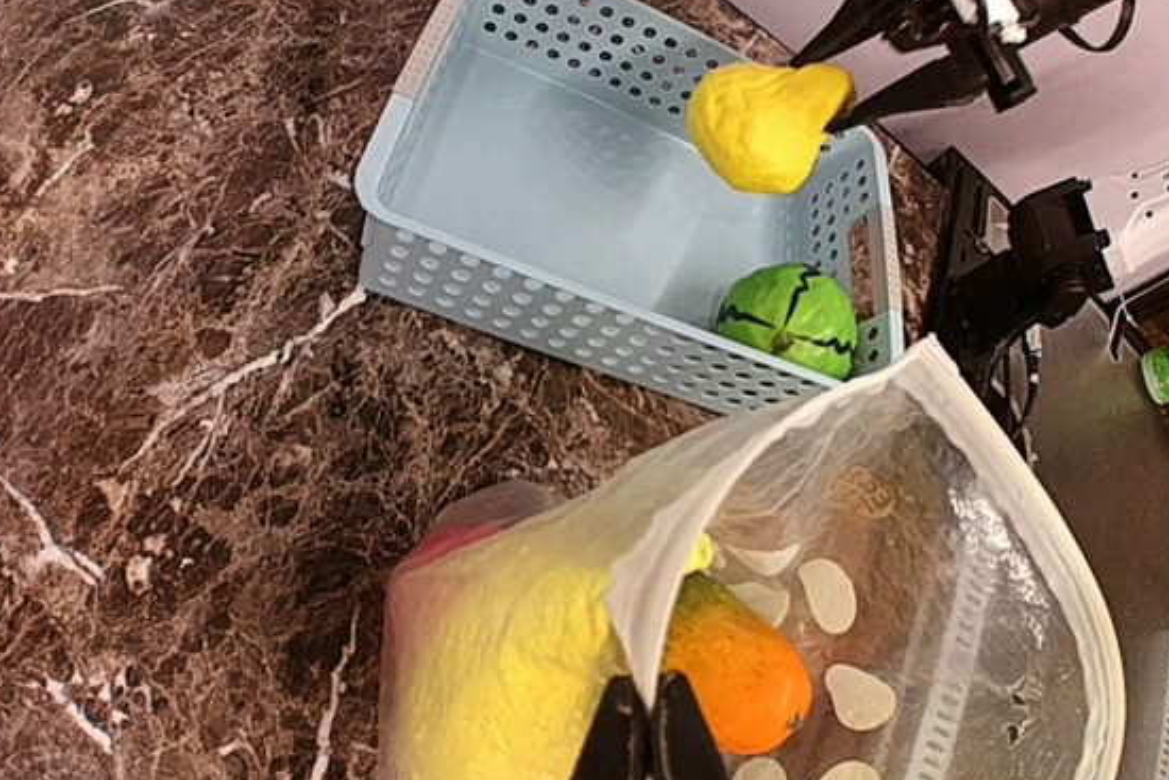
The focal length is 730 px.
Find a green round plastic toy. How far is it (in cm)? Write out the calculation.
Position in the image: (785, 311)
Opposite edges: (731, 287), (858, 336)
Span in pixels = sqrt((858 - 731)^2 + (336 - 287)^2) = 136 px
Real span: about 7.4 cm
Depth = focal length * real span / span in pixels = 730 * 7.4 / 136 = 39.7 cm
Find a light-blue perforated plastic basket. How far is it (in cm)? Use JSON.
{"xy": [545, 205], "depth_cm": 42.0}
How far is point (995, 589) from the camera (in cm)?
17.5
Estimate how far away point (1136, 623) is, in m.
0.536
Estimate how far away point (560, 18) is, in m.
0.420
